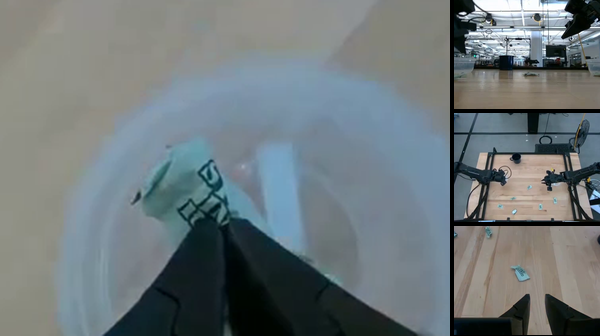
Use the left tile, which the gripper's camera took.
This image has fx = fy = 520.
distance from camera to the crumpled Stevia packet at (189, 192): 11.6 cm
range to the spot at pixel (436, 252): 17.7 cm
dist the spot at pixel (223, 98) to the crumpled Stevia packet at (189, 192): 7.5 cm
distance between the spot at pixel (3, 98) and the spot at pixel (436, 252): 16.2 cm
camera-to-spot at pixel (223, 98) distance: 18.4 cm
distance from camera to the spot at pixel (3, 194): 18.4 cm
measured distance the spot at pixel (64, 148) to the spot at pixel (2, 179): 2.7 cm
